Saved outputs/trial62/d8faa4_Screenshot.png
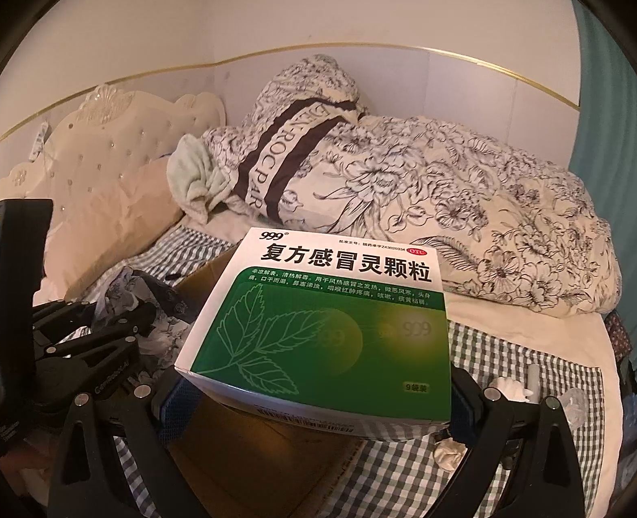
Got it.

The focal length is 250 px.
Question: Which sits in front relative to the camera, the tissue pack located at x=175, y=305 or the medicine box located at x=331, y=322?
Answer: The medicine box

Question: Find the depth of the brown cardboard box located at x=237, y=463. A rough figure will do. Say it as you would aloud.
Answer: Two hundred seven millimetres

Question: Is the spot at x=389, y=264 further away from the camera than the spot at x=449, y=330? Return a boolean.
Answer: False

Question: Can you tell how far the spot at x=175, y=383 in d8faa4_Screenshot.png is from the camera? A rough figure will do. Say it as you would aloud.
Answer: Seventy-one millimetres

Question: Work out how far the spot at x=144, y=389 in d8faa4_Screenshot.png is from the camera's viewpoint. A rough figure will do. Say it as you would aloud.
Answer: Sixty-five millimetres

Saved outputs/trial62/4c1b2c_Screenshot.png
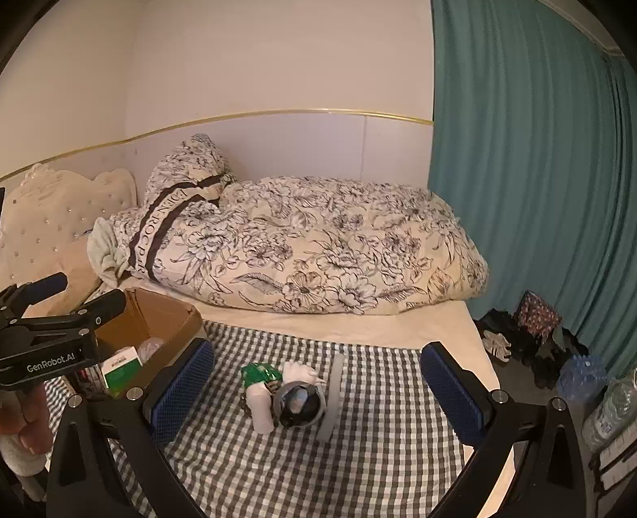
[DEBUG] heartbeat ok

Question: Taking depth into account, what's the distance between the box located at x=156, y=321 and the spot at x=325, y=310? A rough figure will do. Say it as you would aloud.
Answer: Four hundred thirteen millimetres

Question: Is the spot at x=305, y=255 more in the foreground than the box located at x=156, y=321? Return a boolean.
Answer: False

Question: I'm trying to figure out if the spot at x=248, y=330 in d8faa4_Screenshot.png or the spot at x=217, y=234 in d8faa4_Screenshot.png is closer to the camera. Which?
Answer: The spot at x=248, y=330 in d8faa4_Screenshot.png

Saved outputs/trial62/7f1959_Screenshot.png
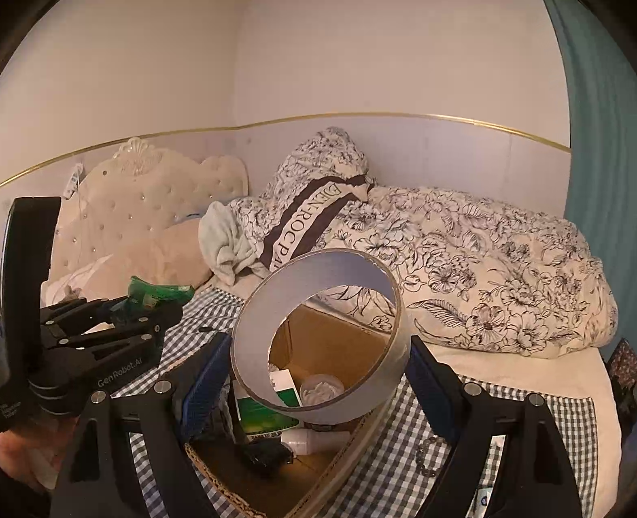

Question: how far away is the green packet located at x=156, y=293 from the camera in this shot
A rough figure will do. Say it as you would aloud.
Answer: One hundred sixty-eight millimetres

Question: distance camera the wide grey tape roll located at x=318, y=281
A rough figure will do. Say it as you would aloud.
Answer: One hundred thirty-seven millimetres

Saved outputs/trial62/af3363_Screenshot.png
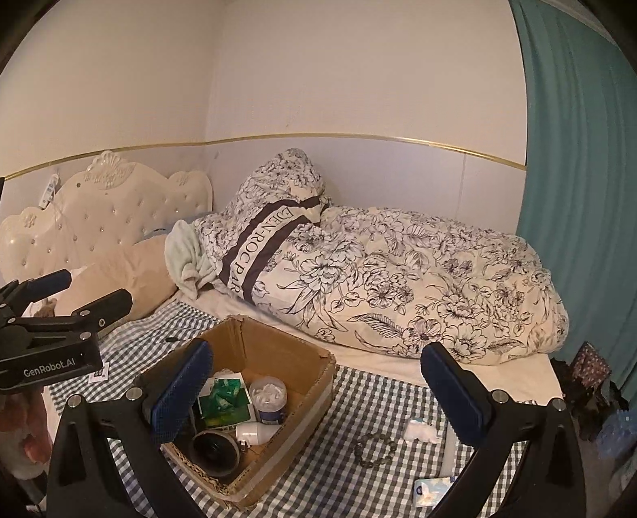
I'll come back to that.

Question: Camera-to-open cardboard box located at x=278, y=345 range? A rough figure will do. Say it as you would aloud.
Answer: Four hundred forty millimetres

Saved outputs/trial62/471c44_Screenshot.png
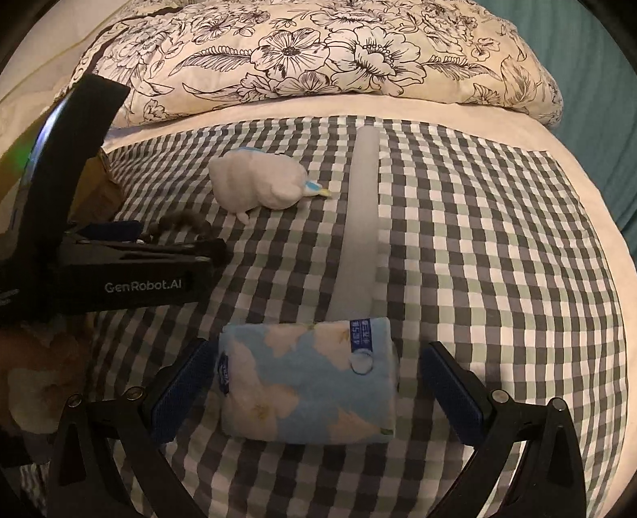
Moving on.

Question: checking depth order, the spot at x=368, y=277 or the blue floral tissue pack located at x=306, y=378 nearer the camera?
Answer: The blue floral tissue pack located at x=306, y=378

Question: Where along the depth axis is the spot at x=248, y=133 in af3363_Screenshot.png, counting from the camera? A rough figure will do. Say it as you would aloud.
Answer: One thousand four hundred sixty-eight millimetres

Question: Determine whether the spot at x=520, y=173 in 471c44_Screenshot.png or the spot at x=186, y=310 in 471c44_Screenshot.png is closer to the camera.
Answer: The spot at x=186, y=310 in 471c44_Screenshot.png

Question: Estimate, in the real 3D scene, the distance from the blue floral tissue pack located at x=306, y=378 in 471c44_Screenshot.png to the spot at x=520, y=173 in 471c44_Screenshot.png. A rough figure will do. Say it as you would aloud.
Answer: Two hundred fifty-seven millimetres

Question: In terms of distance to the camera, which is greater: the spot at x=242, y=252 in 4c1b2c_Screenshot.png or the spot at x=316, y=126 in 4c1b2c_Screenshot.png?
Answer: The spot at x=316, y=126 in 4c1b2c_Screenshot.png

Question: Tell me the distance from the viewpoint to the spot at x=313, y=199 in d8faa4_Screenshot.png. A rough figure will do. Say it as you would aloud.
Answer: Four hundred fifty-nine millimetres

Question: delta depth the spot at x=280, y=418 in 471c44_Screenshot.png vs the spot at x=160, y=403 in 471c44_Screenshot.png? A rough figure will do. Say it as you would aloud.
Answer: Twenty-four millimetres

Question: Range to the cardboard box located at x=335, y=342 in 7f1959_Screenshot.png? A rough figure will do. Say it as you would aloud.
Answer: Three hundred eighty-one millimetres

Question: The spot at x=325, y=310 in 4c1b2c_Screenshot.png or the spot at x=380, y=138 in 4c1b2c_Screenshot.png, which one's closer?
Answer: The spot at x=325, y=310 in 4c1b2c_Screenshot.png

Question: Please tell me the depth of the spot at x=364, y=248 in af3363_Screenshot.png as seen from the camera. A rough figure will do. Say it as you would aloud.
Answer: Seven hundred two millimetres

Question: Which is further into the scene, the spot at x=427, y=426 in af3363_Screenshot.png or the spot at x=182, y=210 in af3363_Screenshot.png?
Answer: The spot at x=182, y=210 in af3363_Screenshot.png

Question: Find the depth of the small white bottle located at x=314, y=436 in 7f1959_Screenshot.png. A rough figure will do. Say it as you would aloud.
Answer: Two hundred eighty-seven millimetres

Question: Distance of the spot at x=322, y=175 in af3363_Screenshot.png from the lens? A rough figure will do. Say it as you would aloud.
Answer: One thousand three hundred thirty-six millimetres

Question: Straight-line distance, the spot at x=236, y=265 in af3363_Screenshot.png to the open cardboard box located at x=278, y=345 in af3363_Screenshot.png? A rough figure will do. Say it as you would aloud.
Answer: Three hundred eleven millimetres

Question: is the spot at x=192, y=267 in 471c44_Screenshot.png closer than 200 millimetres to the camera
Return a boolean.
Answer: True

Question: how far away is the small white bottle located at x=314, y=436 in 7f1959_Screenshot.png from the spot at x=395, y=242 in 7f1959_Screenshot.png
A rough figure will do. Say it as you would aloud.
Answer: Four hundred thirty-nine millimetres

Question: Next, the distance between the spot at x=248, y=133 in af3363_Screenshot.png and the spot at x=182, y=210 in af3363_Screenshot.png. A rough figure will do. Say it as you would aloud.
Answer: Six hundred eighty millimetres

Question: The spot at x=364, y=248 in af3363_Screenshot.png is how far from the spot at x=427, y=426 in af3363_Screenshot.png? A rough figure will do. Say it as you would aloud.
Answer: Four hundred ninety-two millimetres

